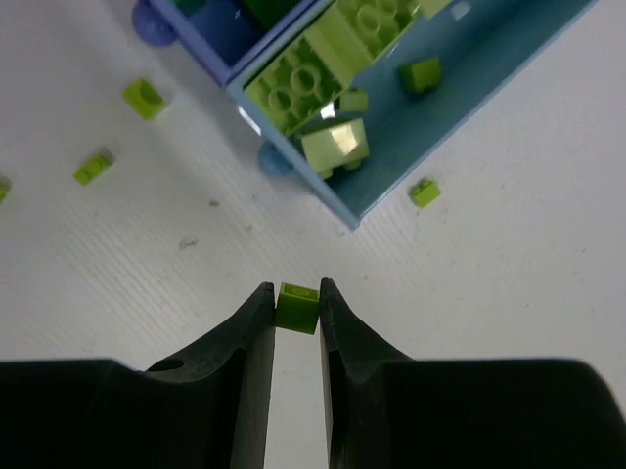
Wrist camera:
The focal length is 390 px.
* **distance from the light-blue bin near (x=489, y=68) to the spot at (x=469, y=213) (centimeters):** 10.3
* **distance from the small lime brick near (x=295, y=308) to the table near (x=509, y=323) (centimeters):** 22.3
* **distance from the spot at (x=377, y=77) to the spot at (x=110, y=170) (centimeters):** 15.2
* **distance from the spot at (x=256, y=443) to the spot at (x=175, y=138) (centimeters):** 17.0
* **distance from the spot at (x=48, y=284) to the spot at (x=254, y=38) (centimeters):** 17.3
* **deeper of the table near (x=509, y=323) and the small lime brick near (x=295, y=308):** table
